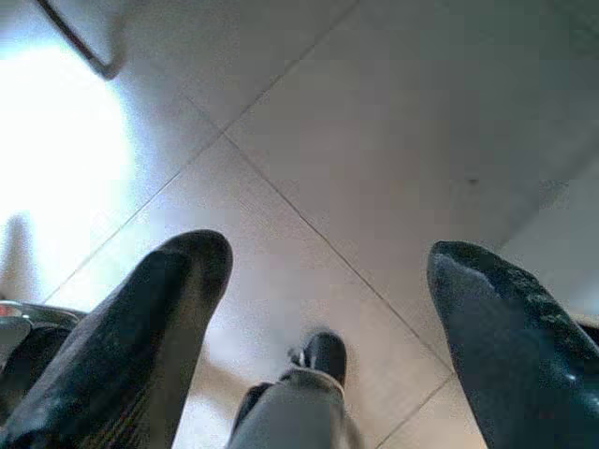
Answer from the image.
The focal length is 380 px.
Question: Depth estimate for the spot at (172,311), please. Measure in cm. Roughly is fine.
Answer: 6 cm

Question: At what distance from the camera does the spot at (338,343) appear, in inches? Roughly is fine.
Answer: 24 in

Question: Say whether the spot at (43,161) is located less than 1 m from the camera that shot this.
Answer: Yes

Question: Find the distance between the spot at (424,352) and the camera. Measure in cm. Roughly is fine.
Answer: 62 cm

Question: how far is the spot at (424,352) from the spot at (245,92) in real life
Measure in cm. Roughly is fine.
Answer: 54 cm

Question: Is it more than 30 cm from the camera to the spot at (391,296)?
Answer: Yes

